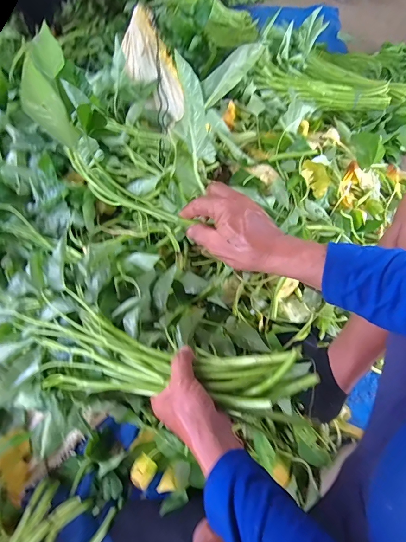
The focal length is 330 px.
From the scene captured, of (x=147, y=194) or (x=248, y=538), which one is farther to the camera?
(x=147, y=194)

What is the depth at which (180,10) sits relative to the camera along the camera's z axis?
122.5 centimetres

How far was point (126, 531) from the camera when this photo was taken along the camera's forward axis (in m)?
0.593

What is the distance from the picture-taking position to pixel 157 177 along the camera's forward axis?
796mm

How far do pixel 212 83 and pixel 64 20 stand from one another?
138.7 centimetres

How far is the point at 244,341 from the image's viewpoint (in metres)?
0.715

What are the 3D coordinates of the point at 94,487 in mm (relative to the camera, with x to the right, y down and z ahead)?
(-213, 423, 652)

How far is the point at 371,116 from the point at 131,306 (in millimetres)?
1023

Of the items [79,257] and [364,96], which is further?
[364,96]

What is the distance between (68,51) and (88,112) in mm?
1157

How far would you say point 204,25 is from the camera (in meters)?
1.202

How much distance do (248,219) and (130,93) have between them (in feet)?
2.348

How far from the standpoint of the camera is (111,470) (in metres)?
0.642

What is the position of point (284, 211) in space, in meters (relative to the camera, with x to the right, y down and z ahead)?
(0.194, -0.140, 0.791)

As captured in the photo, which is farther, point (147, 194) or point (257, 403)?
point (147, 194)

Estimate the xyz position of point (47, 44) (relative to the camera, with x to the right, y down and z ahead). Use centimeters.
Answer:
(-20.1, -29.3, 43.2)

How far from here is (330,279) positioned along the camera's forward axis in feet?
1.244

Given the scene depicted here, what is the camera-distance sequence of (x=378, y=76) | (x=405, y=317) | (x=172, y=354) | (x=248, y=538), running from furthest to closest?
(x=378, y=76), (x=172, y=354), (x=405, y=317), (x=248, y=538)

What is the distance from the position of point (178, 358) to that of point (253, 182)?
1.685 ft

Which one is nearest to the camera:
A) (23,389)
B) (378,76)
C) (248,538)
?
(248,538)

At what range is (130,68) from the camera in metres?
0.974

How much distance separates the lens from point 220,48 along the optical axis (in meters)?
1.257

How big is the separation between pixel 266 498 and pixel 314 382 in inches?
6.31
